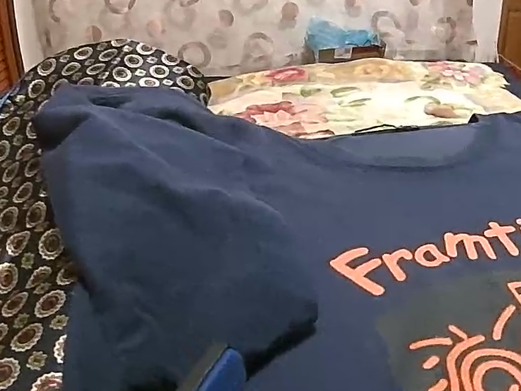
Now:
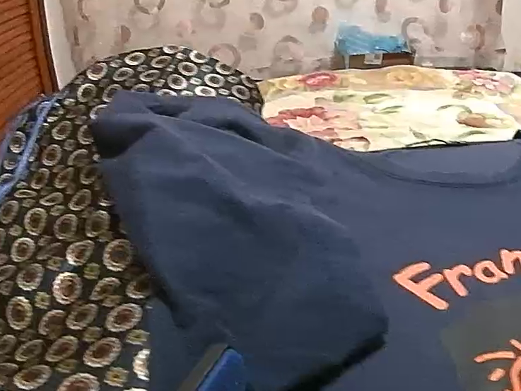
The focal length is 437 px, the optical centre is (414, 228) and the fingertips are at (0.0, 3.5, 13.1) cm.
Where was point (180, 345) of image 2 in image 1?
[96, 330]
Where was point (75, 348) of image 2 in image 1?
[5, 334]
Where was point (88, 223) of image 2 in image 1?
[27, 215]
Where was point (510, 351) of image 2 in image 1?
[448, 338]
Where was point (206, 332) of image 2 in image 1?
[124, 318]
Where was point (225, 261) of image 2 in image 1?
[151, 248]
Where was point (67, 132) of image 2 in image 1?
[16, 128]
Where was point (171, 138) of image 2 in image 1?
[106, 128]
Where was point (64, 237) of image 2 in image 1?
[6, 229]
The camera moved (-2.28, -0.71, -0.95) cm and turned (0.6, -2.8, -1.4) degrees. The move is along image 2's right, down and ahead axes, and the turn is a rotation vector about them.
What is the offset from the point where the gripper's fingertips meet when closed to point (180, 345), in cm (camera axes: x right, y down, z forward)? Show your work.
In image 1: (96, 330)
Lens distortion: too large to triangulate
Depth by eye ≈ 13.5 cm
Right of the camera ≈ -8.3 cm
Down from the camera ≈ 4.2 cm
Offset = (right, down, depth) − fingertips = (-8.3, 4.2, 13.5) − (0.0, 3.5, 13.1) = (-8.3, 0.7, 0.4) cm
Between the fingers? no
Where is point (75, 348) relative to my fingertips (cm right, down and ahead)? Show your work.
In image 1: (5, 334)
Lens distortion: too large to triangulate
Depth by eye ≈ 12.2 cm
Right of the camera ≈ -12.7 cm
Down from the camera ≈ 4.5 cm
Offset = (right, down, depth) − fingertips = (-12.7, 4.5, 12.2) − (0.0, 3.5, 13.1) = (-12.7, 1.0, -0.9) cm
Between the fingers? no
